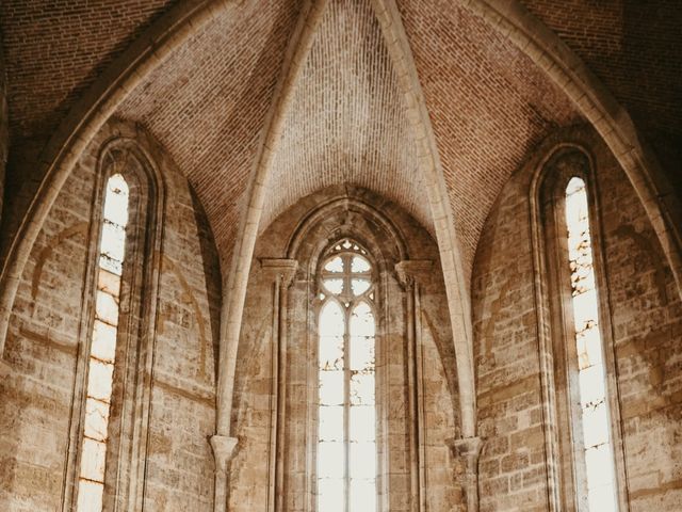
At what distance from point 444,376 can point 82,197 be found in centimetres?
497

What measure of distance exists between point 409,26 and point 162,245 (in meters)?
4.02

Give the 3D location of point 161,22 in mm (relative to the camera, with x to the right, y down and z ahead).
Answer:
(-2005, -2600, 16703)

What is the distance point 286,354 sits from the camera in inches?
742

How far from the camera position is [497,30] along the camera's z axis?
55.9ft

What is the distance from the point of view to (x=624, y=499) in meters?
15.9

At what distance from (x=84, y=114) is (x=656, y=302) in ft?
22.0

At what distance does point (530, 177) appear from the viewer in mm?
18578

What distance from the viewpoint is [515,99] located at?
1809 cm

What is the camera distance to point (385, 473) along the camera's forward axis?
715 inches

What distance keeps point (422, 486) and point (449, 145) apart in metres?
4.21

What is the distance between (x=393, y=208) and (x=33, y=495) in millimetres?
6641

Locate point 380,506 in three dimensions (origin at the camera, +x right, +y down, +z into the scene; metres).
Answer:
(0.48, 3.01, 18.05)

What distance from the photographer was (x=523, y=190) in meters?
18.6

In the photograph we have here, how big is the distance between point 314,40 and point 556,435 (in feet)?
17.8

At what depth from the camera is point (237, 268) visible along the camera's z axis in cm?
1867

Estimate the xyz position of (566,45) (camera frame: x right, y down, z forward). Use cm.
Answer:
(251, -234, 1664)

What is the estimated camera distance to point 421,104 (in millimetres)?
18125
